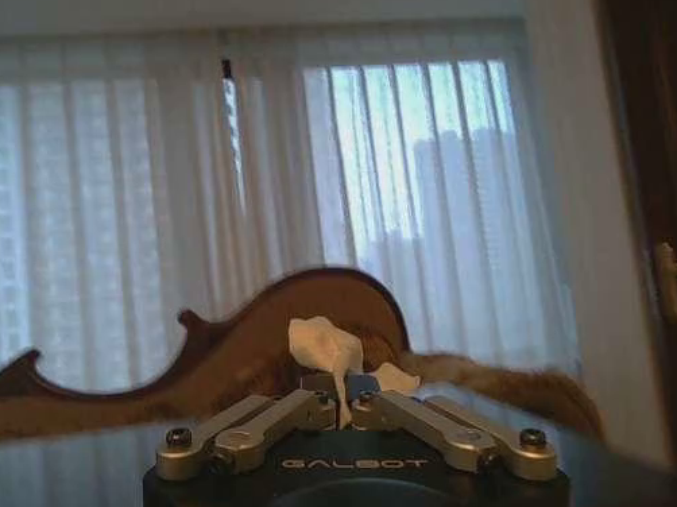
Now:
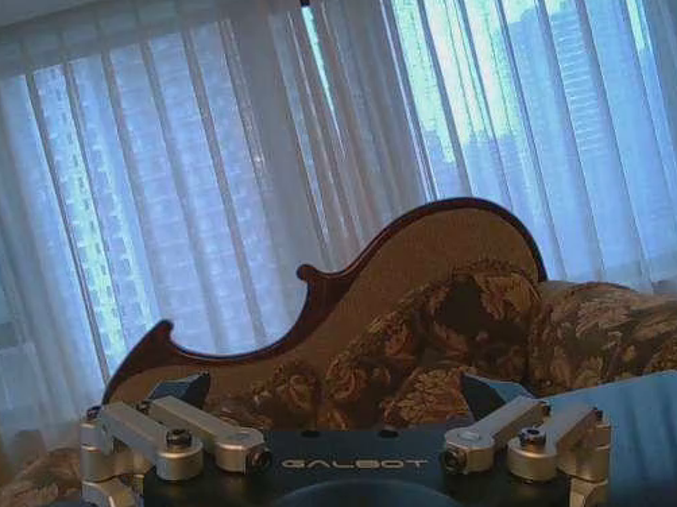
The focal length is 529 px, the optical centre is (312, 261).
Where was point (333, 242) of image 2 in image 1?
[223, 297]
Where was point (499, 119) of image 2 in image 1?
[388, 208]
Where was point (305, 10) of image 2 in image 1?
[227, 83]
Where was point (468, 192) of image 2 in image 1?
[353, 265]
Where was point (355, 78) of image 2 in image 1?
[264, 151]
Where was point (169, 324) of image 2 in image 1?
[38, 354]
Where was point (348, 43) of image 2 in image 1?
[263, 120]
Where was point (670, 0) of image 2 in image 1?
[533, 135]
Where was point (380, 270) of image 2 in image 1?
[259, 324]
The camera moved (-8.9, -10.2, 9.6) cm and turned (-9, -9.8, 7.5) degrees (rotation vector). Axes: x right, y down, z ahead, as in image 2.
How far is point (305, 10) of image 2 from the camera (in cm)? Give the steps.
Same point in image 1: (227, 83)
Lens distortion: small
With the camera's turn undone = (227, 83) rotated by (9, 9.8, -7.5) degrees = (286, -4)
Shift in x = 286 − 305 = -19 px
Pixels from centre = 286 − 312 = -26 px
Depth = (focal length × move right − pixels from centre × move ahead) ÷ shift = (529 × (-8.9) − (-26) × 9.6) ÷ (-19) = (-4708.1 − (-249.6)) ÷ (-19) = -4458.5 ÷ (-19) = 234.7 cm
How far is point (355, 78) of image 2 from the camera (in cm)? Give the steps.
Same point in image 1: (264, 151)
Lens distortion: small
With the camera's turn undone = (264, 151) rotated by (9, 9.8, -7.5) degrees = (334, 63)
Shift in x = 334 − 355 = -21 px
Pixels from centre = 334 − 312 = 22 px
Depth = (focal length × move right − pixels from centre × move ahead) ÷ shift = (529 × (-8.9) − 22 × 9.6) ÷ (-21) = (-4708.1 − 211.2) ÷ (-21) = -4919.3 ÷ (-21) = 234.3 cm
